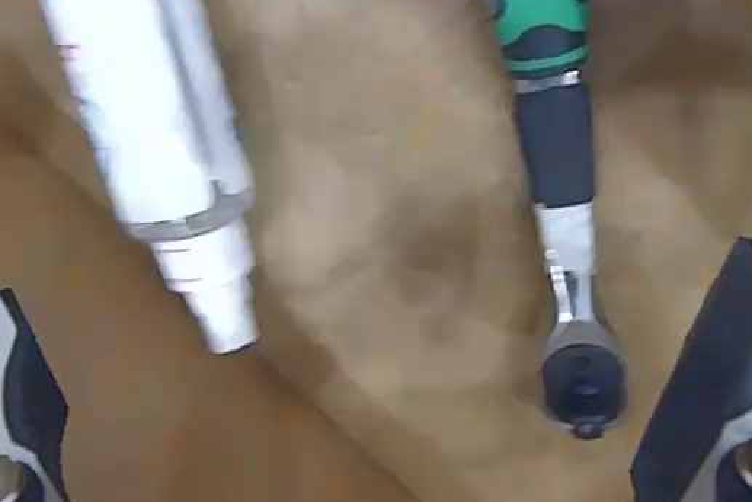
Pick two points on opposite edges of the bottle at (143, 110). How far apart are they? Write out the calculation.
True span: about 4.1 cm
Edges: (85, 127), (226, 88)
Span in pixels = sqrt((226 - 85)^2 + (127 - 88)^2) = 146 px
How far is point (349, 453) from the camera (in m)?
0.26
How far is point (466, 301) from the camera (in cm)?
23.8
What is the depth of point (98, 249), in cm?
23.3
